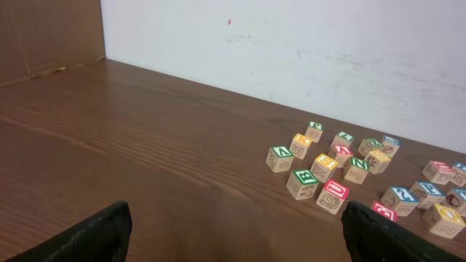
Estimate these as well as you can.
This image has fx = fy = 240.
The distance from the fingertips to the wooden letter block @ x=332, y=196 is 26.5 cm.
